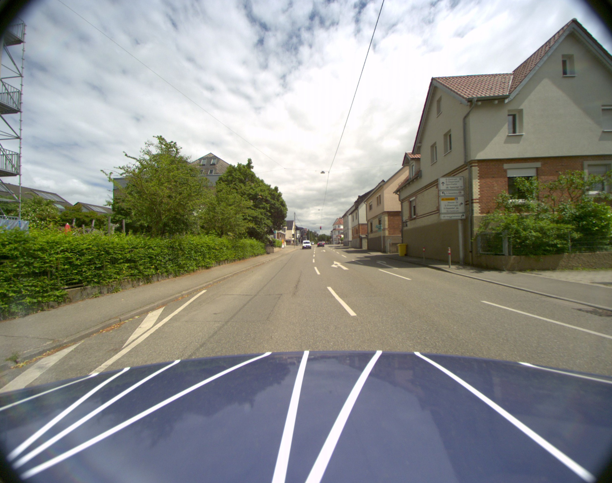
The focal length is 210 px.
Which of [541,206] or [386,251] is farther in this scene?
[386,251]

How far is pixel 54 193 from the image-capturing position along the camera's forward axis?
141 ft

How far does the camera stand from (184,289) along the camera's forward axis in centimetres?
745

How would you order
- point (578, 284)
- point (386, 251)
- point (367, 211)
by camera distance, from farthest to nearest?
point (367, 211), point (386, 251), point (578, 284)

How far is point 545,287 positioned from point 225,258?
14595 millimetres

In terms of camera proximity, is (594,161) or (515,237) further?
(594,161)

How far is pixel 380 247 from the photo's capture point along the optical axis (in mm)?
27063

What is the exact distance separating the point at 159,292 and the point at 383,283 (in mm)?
7666

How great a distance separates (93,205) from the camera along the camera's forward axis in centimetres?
5497

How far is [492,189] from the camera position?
421 inches

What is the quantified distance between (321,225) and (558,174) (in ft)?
190

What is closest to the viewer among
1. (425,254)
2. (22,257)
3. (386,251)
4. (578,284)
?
(22,257)

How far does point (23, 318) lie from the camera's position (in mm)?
4425

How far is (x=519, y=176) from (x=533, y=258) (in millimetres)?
4495

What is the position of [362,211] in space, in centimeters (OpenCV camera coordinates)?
(1015, -600, 3950)

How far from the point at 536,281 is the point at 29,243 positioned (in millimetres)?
14091

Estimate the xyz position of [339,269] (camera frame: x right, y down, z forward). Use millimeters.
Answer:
(1789, 1410, 11791)

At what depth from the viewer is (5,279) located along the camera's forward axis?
415 cm

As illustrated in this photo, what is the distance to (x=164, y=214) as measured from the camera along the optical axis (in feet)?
29.9

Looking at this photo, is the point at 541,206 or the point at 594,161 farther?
the point at 594,161

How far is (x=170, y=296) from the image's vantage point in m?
6.53

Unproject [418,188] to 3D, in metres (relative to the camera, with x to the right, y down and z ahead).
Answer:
(8.41, -4.16, 16.18)

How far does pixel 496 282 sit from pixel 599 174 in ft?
24.7
